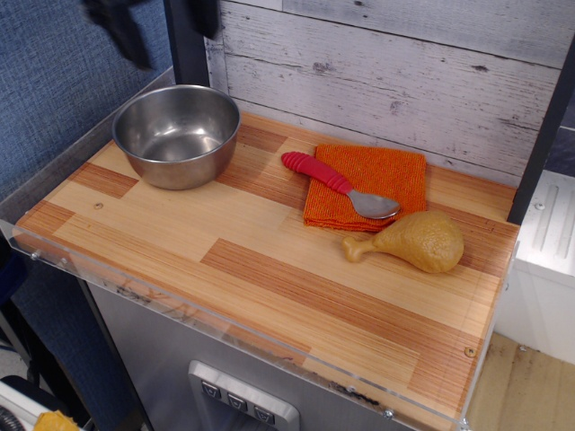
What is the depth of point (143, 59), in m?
0.355
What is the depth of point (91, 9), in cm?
32.6
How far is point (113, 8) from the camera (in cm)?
32.4
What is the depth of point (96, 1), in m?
0.328
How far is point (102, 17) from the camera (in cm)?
33.3
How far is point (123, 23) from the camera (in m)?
0.333
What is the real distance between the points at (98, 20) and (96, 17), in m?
0.002
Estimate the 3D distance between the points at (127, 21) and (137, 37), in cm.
1.2
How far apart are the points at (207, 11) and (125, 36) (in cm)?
6.9
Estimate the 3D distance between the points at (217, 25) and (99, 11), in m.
0.082
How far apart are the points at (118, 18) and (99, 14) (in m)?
0.012
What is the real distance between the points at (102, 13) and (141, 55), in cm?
3.3
